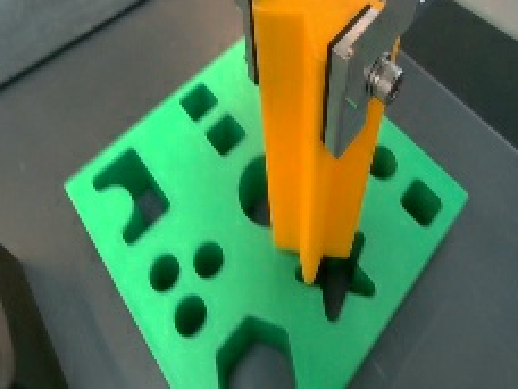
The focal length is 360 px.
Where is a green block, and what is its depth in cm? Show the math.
Pixel: (180, 262)
Edge pixels: (99, 155), (375, 340)
Span in the image = sqrt((375 - 99)**2 + (340 - 155)**2) = 332 px
Physical span ~ 24.2 cm
Distance = focal length * physical span / span in the image = 360 * 24.2 / 332 = 26.2 cm
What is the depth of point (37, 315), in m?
0.282
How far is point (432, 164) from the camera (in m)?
0.292
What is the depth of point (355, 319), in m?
0.238
